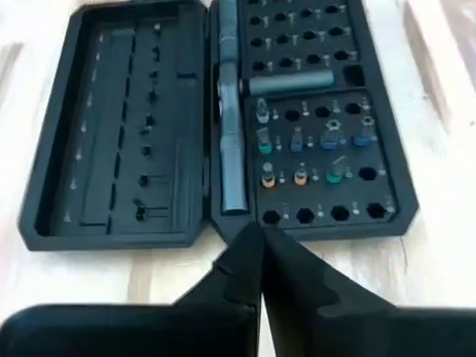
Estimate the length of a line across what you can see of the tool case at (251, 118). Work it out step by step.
True size: about 18.9 cm
Endpoints: (42, 127), (392, 112)
Size in the image = sqrt((392 - 42)^2 + (127 - 112)^2) = 350 px
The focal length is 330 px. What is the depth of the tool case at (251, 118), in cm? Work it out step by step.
Depth = focal length * true size / size in the image = 330 * 18.9 / 350 = 17.8 cm
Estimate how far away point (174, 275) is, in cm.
16.3
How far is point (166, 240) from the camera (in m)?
0.159
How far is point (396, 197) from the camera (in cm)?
15.2
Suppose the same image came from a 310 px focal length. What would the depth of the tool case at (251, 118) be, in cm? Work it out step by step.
Depth = focal length * true size / size in the image = 310 * 18.9 / 350 = 16.7 cm
